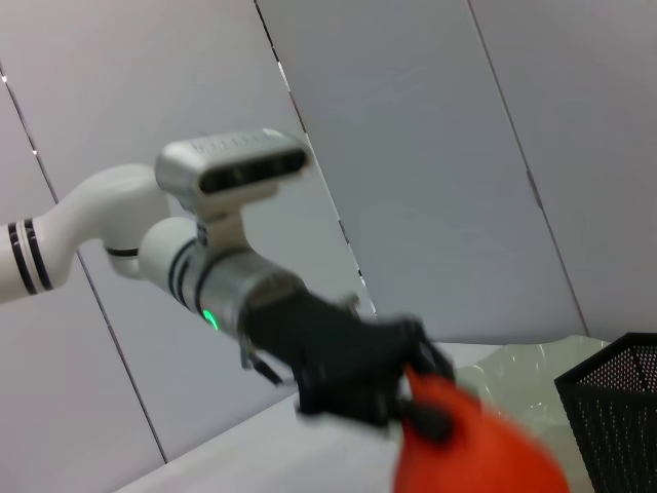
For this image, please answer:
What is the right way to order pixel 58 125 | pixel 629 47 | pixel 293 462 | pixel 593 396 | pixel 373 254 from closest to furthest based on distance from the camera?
pixel 593 396 < pixel 629 47 < pixel 293 462 < pixel 58 125 < pixel 373 254

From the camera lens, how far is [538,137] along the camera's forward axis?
0.674 metres

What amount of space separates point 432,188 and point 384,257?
7.48 inches

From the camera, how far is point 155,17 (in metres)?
0.938

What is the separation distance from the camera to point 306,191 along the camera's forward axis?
1037mm

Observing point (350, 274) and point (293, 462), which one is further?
point (350, 274)

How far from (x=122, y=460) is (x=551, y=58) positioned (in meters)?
0.744

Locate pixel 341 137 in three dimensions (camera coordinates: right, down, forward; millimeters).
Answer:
(9, -173, 971)

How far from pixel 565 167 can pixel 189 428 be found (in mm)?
631

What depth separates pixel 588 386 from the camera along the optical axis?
35.6 cm

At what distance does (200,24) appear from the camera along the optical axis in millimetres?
971

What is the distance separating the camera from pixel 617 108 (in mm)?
590

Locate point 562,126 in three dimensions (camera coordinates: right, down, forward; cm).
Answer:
(23.4, -12.5, 64.7)

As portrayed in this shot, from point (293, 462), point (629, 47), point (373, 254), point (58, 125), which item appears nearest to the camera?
point (629, 47)

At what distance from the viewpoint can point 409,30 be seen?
2.530 feet

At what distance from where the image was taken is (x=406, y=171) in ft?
2.869

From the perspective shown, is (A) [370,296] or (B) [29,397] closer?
(B) [29,397]

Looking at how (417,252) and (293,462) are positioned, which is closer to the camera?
(293,462)

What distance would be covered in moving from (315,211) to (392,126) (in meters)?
0.238

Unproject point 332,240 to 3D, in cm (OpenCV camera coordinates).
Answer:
(-0.6, -1.2, 105.4)

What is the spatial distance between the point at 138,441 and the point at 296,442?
0.255 meters

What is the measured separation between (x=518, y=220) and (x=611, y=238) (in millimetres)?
116

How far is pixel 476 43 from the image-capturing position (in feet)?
2.282
